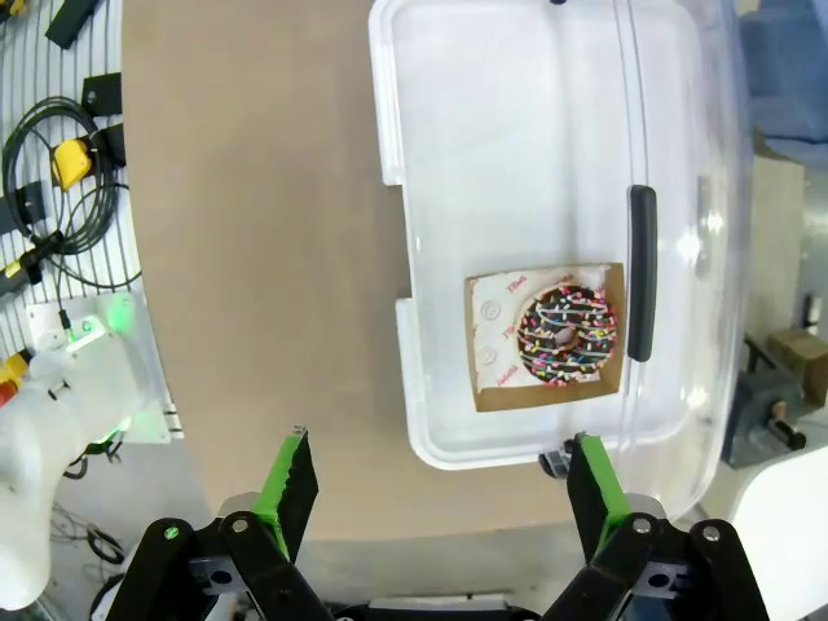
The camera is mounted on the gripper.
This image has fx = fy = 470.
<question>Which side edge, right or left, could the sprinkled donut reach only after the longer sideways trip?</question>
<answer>left</answer>
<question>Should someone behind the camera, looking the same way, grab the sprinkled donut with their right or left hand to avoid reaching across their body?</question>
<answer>right</answer>
